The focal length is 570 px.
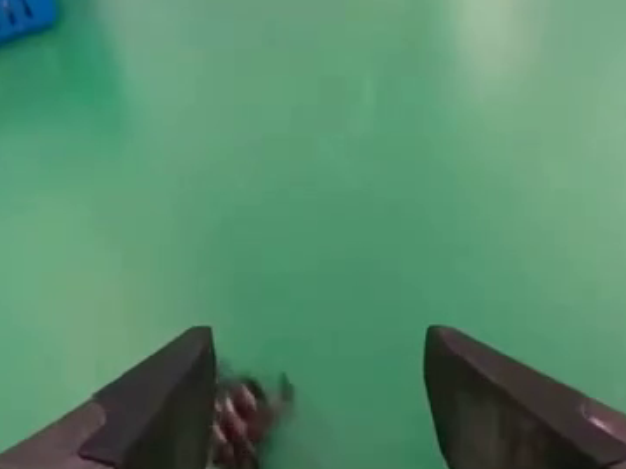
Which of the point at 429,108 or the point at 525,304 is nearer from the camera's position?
the point at 525,304

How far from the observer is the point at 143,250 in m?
0.165

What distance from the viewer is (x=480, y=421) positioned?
0.276 ft

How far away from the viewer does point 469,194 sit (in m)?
0.169

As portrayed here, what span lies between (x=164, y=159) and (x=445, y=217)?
92 mm

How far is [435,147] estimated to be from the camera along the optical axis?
18.1 centimetres

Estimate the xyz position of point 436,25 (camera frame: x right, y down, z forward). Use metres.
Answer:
(0.046, -0.078, 0.218)

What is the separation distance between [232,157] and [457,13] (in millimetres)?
106

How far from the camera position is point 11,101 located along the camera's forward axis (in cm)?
21.0

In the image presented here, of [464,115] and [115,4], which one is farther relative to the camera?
[115,4]

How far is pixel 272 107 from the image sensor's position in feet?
0.648

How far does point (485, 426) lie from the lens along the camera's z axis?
0.082 meters

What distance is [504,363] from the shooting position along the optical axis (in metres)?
0.089

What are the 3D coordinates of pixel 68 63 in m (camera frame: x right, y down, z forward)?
(-0.098, -0.069, 0.222)

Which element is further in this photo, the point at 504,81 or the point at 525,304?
the point at 504,81

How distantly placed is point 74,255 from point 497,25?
169 mm

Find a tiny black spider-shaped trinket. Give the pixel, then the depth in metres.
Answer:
[243,431], 0.129 metres

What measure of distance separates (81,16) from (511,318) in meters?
0.213
